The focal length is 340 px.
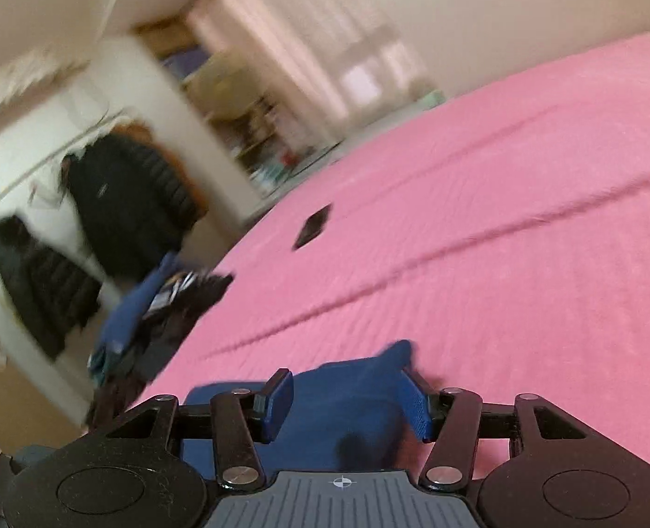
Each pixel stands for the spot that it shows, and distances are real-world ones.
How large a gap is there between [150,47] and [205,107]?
0.765 meters

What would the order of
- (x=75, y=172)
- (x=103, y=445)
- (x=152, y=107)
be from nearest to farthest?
(x=103, y=445), (x=75, y=172), (x=152, y=107)

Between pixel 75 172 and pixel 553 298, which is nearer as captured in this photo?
pixel 553 298

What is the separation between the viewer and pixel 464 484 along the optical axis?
0.049 m

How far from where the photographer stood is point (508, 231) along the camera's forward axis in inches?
10.61

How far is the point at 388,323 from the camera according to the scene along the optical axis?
282 millimetres

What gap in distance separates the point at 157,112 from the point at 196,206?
1021 mm

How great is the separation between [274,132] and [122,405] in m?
2.228

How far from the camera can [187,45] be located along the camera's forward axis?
2.124 metres

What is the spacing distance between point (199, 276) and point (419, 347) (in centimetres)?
72.7

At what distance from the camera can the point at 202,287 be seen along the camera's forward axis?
31.76 inches

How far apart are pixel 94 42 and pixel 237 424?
9.264 ft

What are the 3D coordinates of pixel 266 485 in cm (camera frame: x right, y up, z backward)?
(-1.1, -4.1, -5.4)

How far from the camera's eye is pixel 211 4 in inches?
75.57

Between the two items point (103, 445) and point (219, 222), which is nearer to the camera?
point (103, 445)

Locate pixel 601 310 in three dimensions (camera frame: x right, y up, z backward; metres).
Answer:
(0.159, -0.024, -0.150)

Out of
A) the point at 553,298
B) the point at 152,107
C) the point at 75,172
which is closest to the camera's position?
the point at 553,298

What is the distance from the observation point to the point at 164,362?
2.277 feet

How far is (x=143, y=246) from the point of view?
4.572ft

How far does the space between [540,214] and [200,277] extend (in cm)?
78.0

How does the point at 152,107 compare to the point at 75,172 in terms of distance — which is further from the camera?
the point at 152,107

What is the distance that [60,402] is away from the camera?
4.279 ft

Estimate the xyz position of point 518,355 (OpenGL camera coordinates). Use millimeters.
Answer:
(113, -52, -173)
